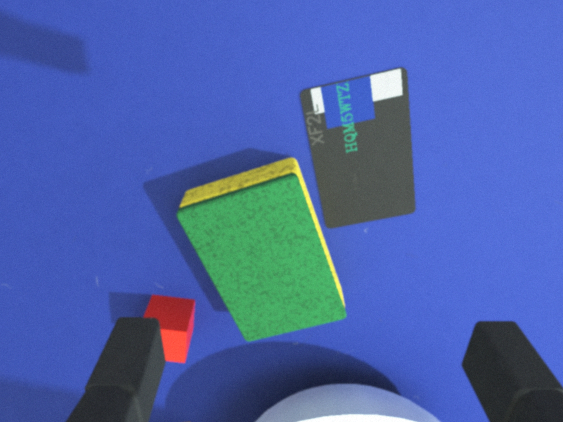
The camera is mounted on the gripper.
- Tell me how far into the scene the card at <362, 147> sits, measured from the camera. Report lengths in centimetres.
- 21.9 cm, roughly.
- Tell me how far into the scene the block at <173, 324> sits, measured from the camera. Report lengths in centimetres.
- 25.4 cm, roughly.
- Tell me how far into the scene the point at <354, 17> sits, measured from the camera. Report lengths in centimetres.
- 18.7 cm, roughly.
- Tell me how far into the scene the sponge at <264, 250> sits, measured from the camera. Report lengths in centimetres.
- 22.3 cm, roughly.
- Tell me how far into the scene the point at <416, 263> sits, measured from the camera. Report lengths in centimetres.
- 26.1 cm, roughly.
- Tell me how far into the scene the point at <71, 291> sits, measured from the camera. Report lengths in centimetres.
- 27.2 cm, roughly.
